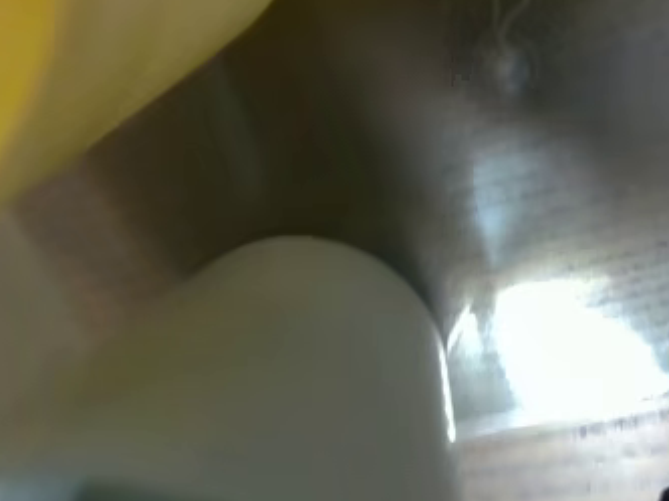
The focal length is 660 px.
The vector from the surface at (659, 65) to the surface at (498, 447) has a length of 9.3 cm.
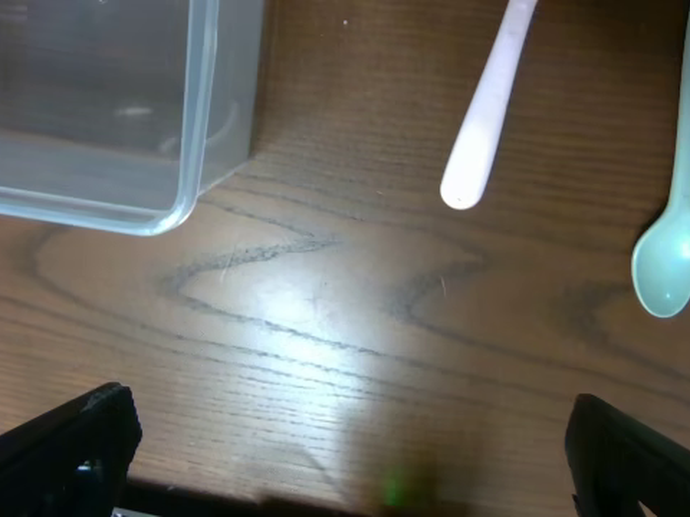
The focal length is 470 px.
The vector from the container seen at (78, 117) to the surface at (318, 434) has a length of 23.7 cm.
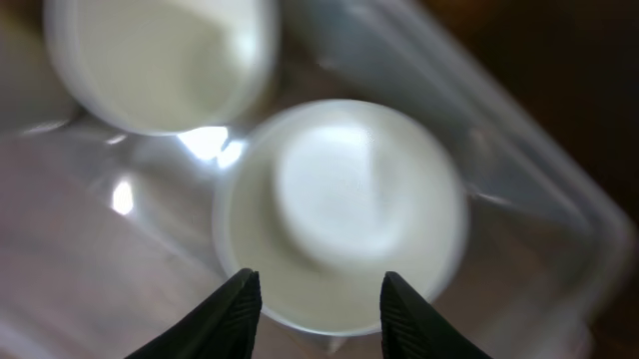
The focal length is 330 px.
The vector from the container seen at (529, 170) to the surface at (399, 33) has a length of 12.8 cm.
